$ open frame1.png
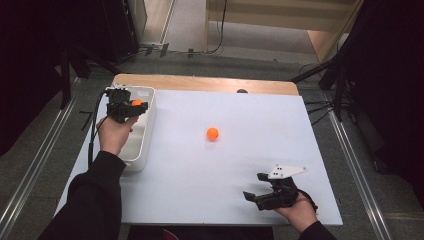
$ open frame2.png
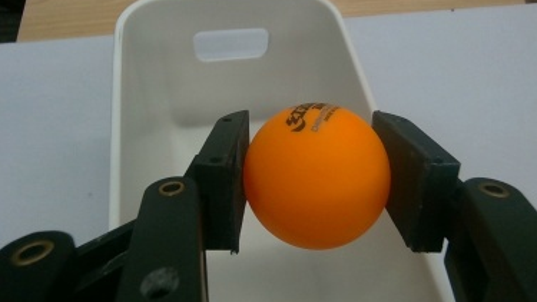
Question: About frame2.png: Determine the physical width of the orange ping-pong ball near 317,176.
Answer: Roughly 0.040 metres.

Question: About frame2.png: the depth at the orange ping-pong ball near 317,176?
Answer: Roughly 0.077 metres.

